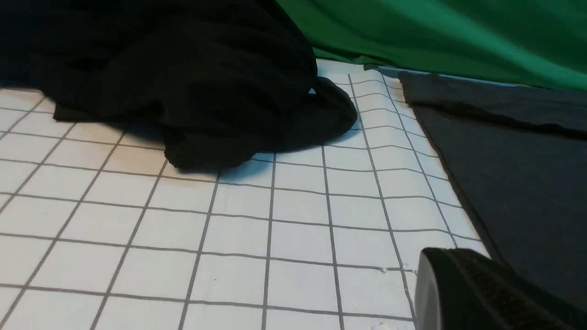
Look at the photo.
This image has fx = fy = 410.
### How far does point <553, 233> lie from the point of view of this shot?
roughly 352 mm

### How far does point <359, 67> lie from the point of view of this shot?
roughly 604 mm

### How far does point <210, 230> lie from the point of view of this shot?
roughly 307 mm

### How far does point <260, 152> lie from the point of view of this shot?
roughly 399 mm

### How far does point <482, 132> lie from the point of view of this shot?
roughly 480 mm

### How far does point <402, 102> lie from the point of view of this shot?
roughly 529 mm

